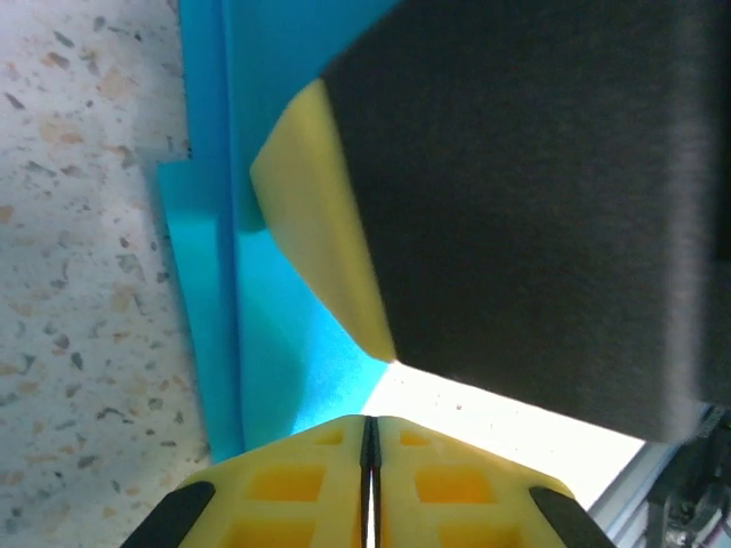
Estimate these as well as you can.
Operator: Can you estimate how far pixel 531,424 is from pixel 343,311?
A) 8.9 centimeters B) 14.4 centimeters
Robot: B)
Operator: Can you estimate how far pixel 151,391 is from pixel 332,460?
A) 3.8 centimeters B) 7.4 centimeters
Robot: A)
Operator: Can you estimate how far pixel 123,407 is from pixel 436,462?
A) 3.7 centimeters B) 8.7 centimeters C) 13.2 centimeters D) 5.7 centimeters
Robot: D)
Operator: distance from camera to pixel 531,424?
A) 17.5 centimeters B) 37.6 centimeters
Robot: A)
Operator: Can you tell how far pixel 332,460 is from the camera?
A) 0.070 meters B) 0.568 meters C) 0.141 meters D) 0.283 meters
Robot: A)
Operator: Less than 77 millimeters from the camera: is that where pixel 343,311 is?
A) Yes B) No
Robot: A)
